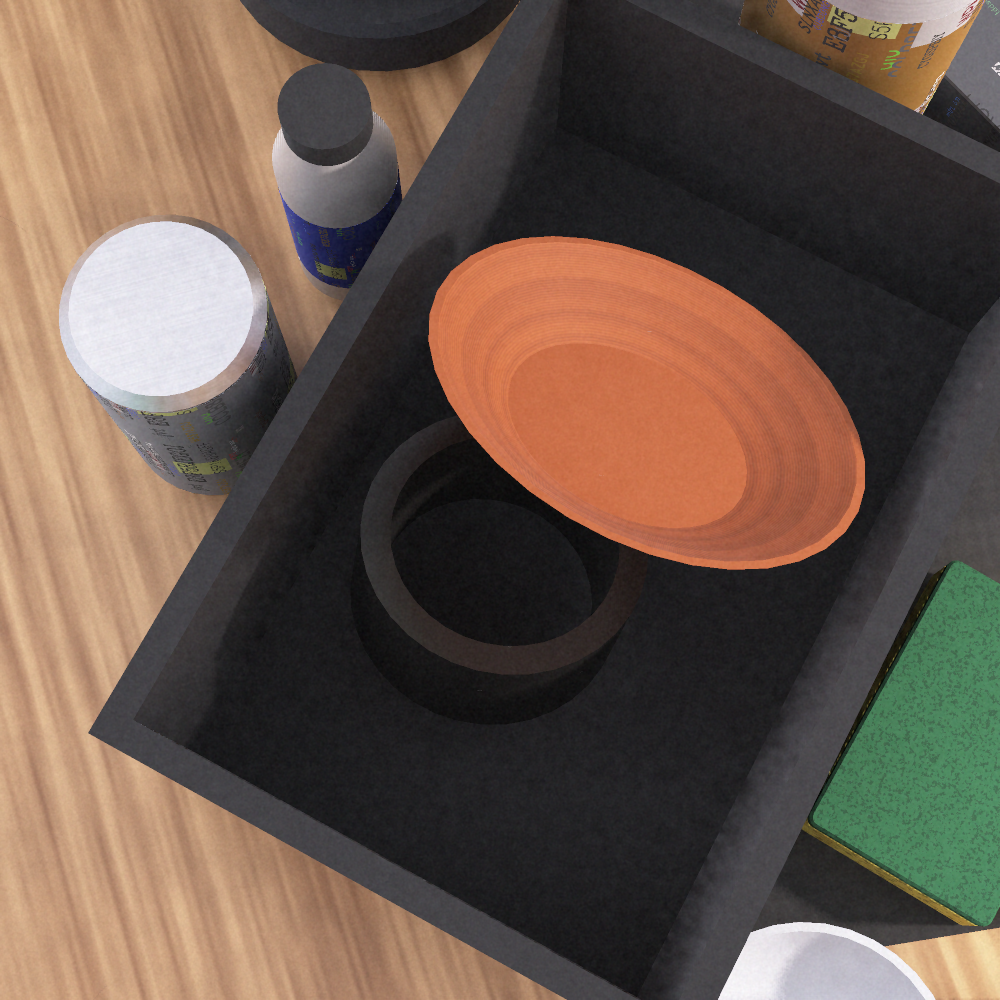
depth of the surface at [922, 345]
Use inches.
The camera is separated from the surface at [922, 345] by 26.5in.
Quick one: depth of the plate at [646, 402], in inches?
Relative to the camera, the plate at [646, 402] sits at a depth of 22.2in.
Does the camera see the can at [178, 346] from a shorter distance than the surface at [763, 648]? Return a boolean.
True
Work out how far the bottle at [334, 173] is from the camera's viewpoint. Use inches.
The bottle at [334, 173] lies at roughly 22.7in from the camera.
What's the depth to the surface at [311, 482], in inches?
The depth of the surface at [311, 482] is 23.4in.
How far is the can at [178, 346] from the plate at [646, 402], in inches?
A straight line from the can at [178, 346] to the plate at [646, 402] would be 5.9in long.
